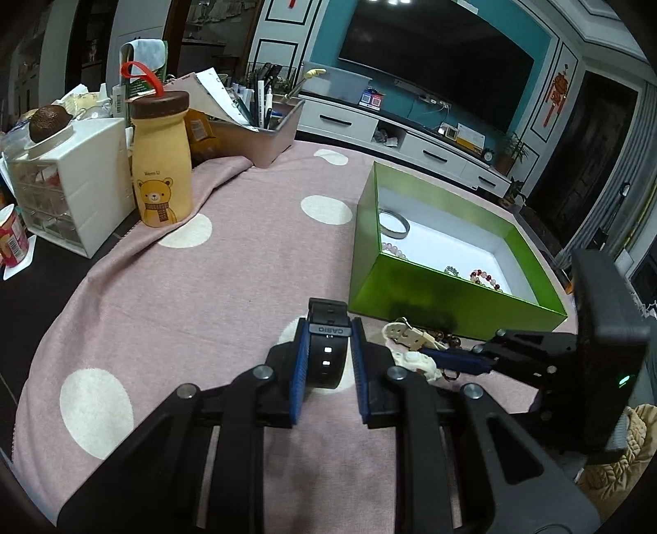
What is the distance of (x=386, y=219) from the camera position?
0.359 meters

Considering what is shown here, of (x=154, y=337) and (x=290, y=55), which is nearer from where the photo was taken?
(x=154, y=337)

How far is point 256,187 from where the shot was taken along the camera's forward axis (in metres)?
0.336

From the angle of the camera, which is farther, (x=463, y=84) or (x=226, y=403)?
(x=463, y=84)

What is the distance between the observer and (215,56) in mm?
2381

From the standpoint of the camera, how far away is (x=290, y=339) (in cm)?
19.2

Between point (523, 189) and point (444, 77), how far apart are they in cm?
161.1

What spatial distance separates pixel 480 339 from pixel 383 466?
18.0cm

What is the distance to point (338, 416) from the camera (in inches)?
6.13

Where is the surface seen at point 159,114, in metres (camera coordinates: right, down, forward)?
(-0.151, -0.130, 0.160)

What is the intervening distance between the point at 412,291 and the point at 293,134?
421 mm

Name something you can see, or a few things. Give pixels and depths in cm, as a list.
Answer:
- cloth (205, 287): 20.2 cm
- black Casio watch (326, 353): 11.1 cm
- pink pen tray (263, 131): 33.9 cm
- yellow bear bottle (160, 164): 19.2 cm

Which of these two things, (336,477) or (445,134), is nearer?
(336,477)

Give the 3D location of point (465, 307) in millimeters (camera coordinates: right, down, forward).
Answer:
(126, 43, 204)

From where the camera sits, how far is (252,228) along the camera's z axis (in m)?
0.274

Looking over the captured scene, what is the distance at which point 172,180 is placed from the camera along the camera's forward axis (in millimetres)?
211

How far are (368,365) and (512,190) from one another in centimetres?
292.8

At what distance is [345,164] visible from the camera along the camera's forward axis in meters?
0.479
